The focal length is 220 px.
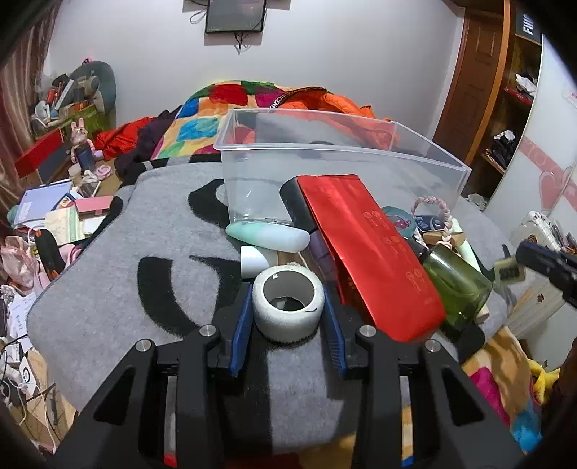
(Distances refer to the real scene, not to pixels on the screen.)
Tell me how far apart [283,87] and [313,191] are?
3.164 ft

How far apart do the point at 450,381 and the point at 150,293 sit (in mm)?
166

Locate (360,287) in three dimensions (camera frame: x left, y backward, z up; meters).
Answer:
(-0.032, -0.093, -0.024)

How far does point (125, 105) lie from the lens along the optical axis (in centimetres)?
118.8

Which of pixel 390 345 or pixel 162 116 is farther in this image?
pixel 162 116

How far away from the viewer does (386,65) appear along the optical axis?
1.393m

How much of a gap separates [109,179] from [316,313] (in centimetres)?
97.5

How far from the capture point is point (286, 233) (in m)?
0.128

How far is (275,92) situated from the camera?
2.503ft

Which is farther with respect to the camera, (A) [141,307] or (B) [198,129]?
(B) [198,129]

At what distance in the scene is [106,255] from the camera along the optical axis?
0.473 ft

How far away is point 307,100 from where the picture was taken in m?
0.539

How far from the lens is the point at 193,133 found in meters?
0.565

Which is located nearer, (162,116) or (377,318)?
(377,318)

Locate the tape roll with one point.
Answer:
(287, 305)

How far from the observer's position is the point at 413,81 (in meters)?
1.513

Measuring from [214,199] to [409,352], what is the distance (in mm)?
208

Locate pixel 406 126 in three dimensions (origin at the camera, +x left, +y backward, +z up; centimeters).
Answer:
(-124.1, -190.1, 112.6)
